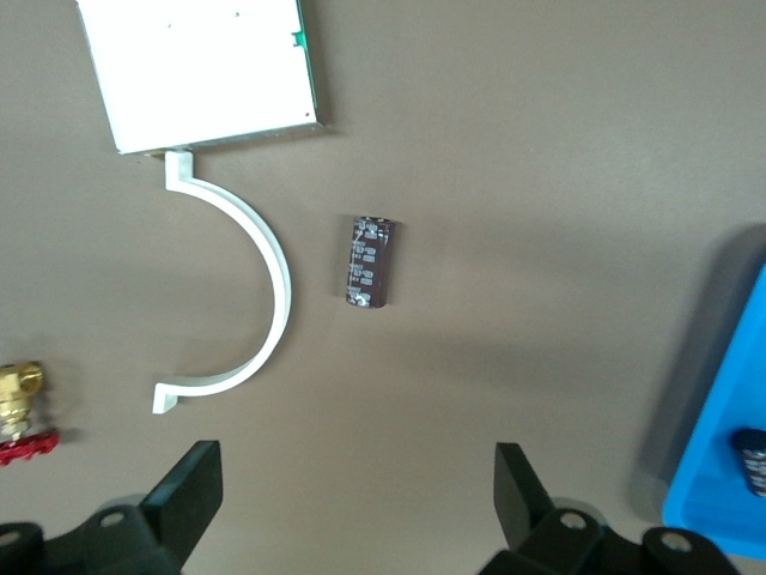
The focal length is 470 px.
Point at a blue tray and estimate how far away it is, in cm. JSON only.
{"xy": [709, 502], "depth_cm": 39.6}
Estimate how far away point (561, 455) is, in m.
0.39
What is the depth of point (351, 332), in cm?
36.4
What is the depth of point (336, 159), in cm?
33.0
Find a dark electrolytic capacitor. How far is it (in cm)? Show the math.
Location: (365, 288)
Endpoints: (364, 307), (375, 217)
Span in the image = √((375 − 364)² + (307 − 217)²) = 91 px
True span ≈ 6.3 cm
Depth = focal length × true span / span in the image = 470 × 6.3 / 91 = 32.5 cm
